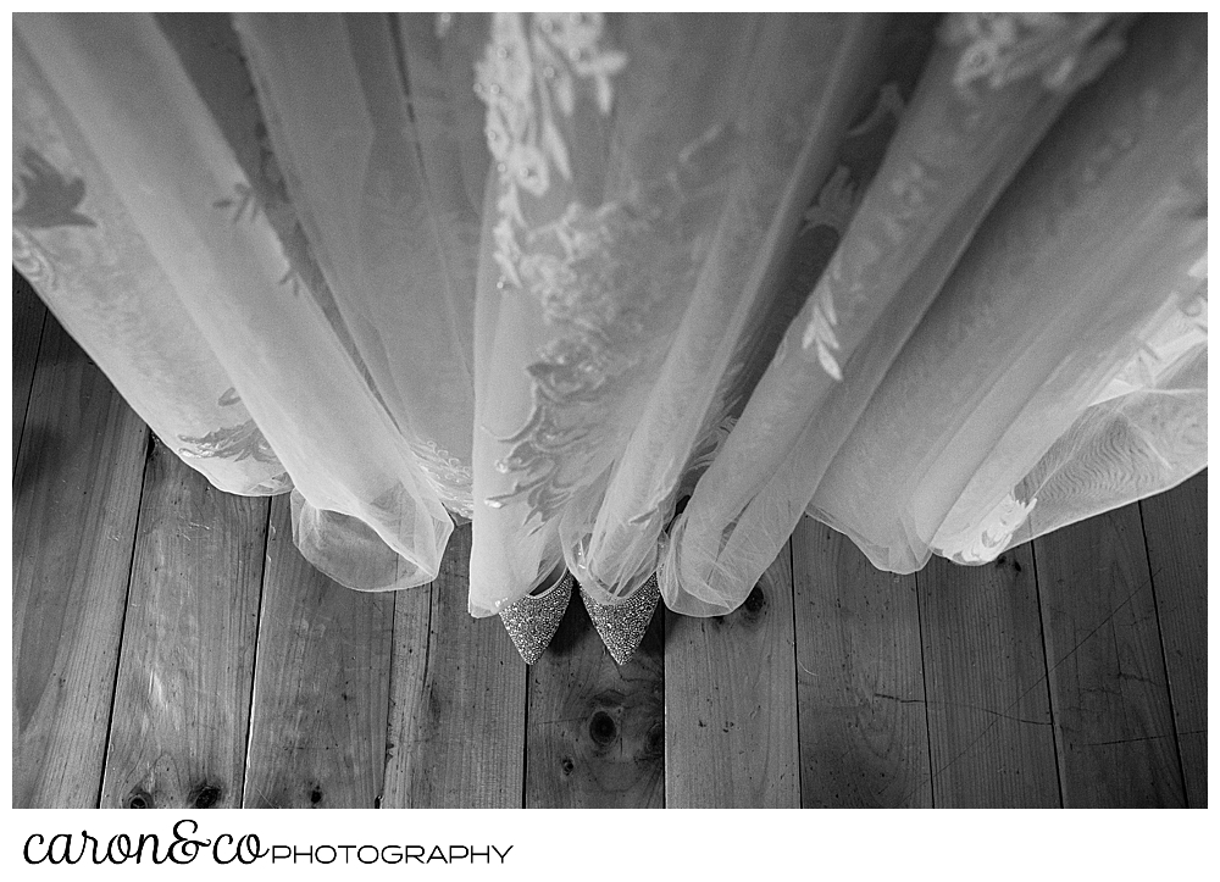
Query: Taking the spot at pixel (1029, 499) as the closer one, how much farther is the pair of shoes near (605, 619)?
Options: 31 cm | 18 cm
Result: 18 cm
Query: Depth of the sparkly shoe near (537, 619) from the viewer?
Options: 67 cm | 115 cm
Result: 115 cm
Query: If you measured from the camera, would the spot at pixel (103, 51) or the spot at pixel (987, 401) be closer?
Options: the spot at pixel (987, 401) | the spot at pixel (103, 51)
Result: the spot at pixel (103, 51)
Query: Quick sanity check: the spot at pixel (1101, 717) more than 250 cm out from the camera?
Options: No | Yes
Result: No
